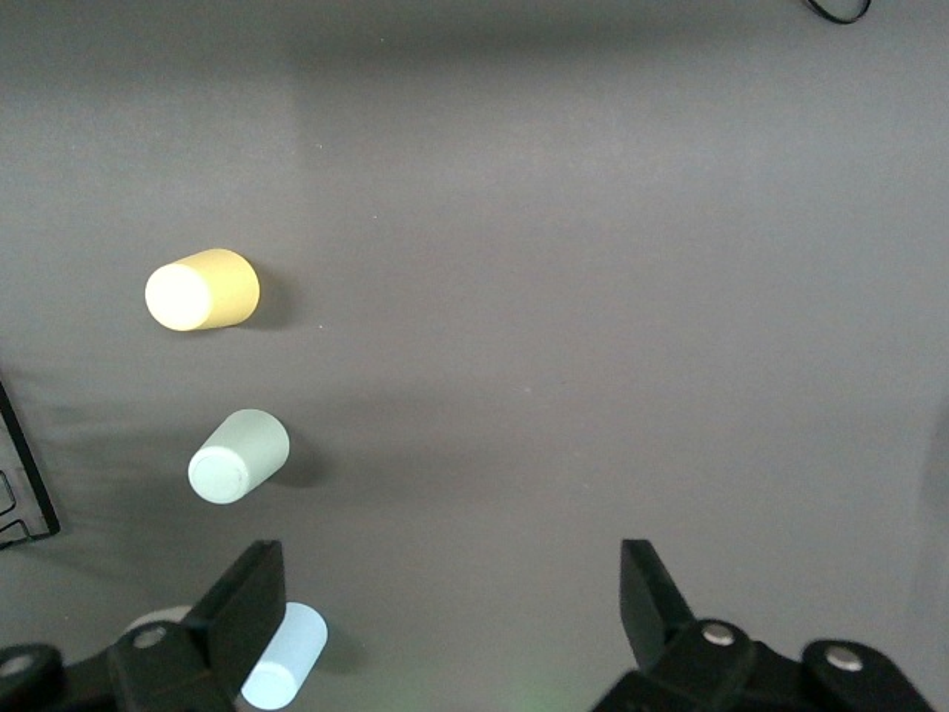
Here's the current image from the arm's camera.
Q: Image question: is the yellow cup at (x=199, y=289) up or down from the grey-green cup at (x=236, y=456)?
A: up
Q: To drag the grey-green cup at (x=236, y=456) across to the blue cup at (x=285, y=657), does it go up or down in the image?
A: down
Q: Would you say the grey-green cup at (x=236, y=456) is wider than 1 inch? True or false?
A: True.
